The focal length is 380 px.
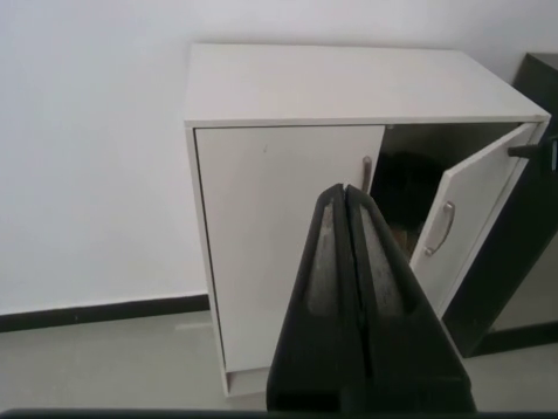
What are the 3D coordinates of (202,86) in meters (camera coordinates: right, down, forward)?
(-0.086, -0.142, 0.452)

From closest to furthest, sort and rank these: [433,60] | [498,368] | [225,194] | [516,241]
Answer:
1. [225,194]
2. [433,60]
3. [516,241]
4. [498,368]

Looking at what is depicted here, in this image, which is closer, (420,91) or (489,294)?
(420,91)

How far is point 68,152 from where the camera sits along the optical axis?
67.0cm

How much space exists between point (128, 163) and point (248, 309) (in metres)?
0.331

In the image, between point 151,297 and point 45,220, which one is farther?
point 151,297

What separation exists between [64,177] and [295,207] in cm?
45.2

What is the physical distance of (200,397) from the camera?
0.838 metres

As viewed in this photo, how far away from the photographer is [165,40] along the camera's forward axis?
57.6 centimetres

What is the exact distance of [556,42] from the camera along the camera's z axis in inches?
25.16

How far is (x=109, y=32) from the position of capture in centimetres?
56.3

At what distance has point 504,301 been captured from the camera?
753 millimetres

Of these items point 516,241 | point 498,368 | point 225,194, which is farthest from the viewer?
point 498,368

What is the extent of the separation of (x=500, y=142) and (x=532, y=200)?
0.301 m

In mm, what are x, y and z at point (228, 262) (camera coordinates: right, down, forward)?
(-65, 70, 517)

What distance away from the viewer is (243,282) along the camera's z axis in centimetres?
55.3

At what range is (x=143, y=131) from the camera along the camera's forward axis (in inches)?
25.97

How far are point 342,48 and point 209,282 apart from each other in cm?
39.8

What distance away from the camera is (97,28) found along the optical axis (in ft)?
1.833

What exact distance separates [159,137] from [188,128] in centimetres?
30.9

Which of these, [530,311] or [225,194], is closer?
[225,194]

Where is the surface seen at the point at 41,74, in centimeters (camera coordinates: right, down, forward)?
(-34.1, -19.5, 59.0)

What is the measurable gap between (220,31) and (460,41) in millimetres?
391
